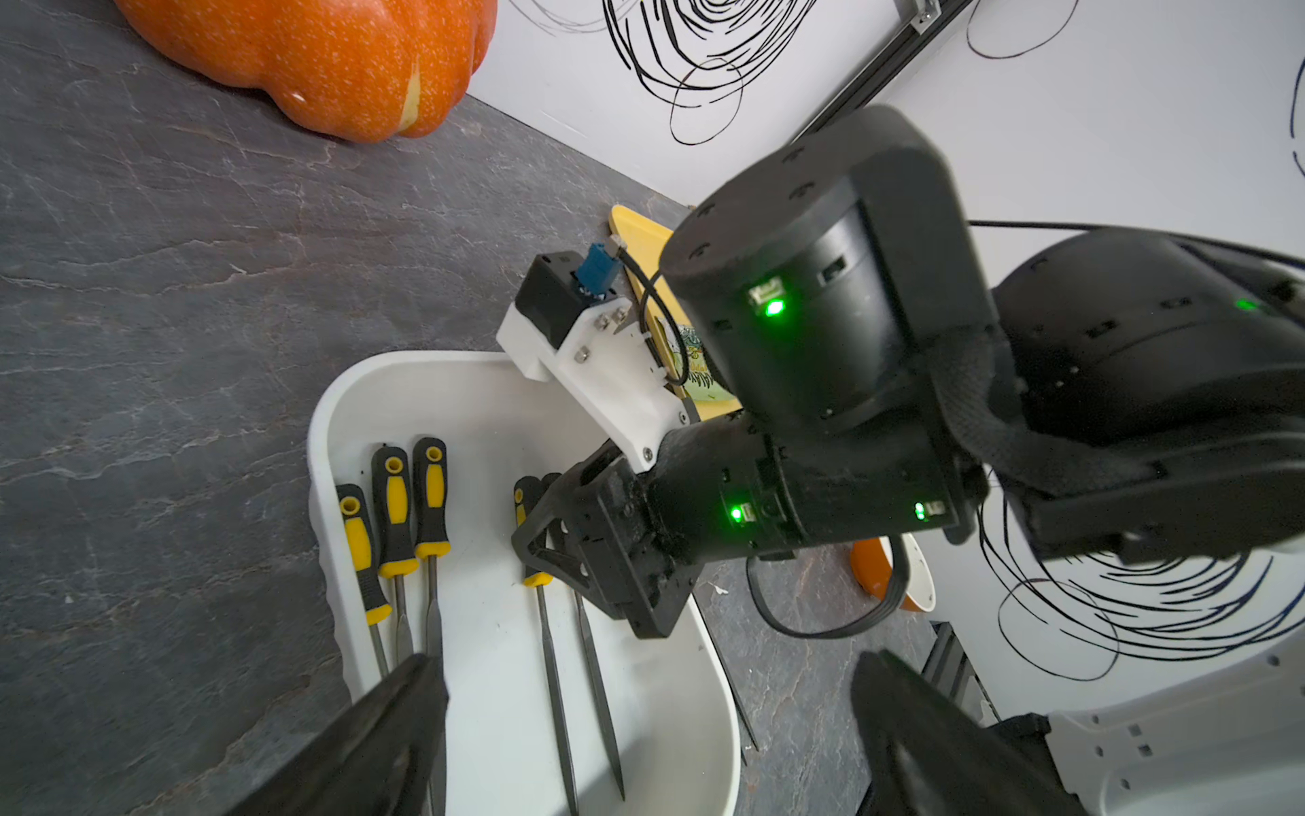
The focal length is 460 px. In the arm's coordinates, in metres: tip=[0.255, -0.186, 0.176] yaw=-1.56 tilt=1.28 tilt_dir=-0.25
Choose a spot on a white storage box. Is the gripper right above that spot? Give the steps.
White storage box: at (514, 429)
Going straight down, the gripper lands at: (384, 751)
Gap right in the image ≈ 0.020 m
Gap up in the image ≈ 0.168 m
Image right, in the arm's axes = (cos(yaw), sin(yaw)) = (cos(-1.56), sin(-1.56)) = (0.011, -1.000)
Image up, in the arm's axes = (-sin(yaw), cos(yaw)) = (1.000, 0.011)
Move = gap right × image right + gap up × image up = 0.020 × (0.011, -1.000) + 0.168 × (1.000, 0.011) = (0.168, -0.018) m
New position = tip + move = (0.255, -0.186) + (0.168, -0.018) = (0.423, -0.204) m
Length of the move = √(0.168² + (-0.018)²) = 0.169 m
Lined up (within 0.02 m)? 0.169 ≥ 0.02, so no
